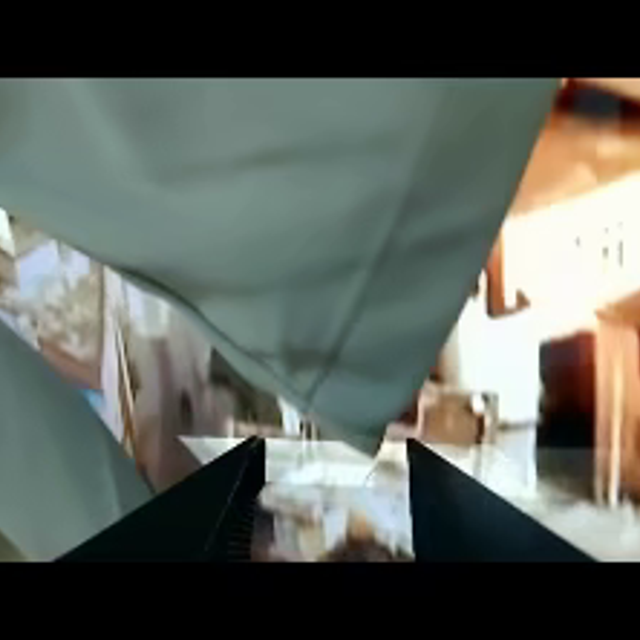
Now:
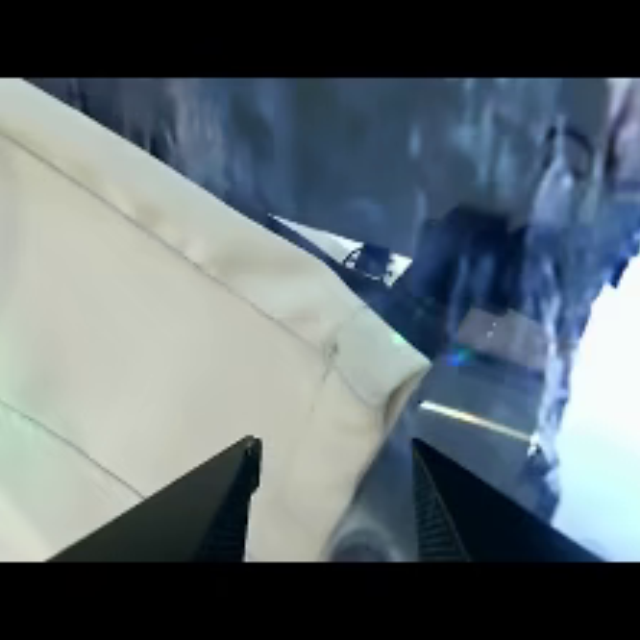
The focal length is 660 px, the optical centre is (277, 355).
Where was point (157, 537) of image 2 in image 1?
on the gripper
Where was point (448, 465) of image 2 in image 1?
on the gripper
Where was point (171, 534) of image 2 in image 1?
on the gripper
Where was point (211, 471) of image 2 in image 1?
on the gripper
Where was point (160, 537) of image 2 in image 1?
on the gripper
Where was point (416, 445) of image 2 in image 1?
on the gripper
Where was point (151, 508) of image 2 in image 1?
on the gripper
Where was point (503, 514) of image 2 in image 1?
on the gripper
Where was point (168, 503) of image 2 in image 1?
on the gripper
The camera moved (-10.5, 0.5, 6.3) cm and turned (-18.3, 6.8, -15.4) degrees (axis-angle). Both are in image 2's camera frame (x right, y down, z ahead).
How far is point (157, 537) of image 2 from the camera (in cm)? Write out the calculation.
Match in image 1: it moves with the camera, so can't triangulate
Depth ≈ 11.0 cm
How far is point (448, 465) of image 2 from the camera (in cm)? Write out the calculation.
Match in image 1: it moves with the camera, so can't triangulate
Depth ≈ 14.5 cm
